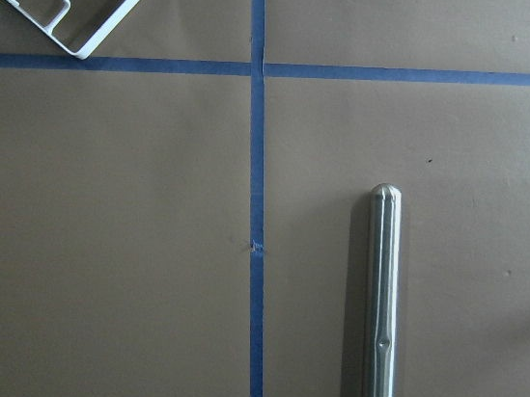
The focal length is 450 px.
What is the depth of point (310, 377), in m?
0.348
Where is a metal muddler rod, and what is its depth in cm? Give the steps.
Pixel: (384, 226)
Edge pixels: (370, 295), (397, 296)
Apparent span = √((397 - 370)² + (296 - 295)²) = 27 px
Real span ≈ 2.1 cm
Depth = focal length × real span / apparent span = 450 × 2.1 / 27 = 35.0 cm
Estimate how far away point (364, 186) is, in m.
0.349
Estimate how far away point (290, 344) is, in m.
0.345
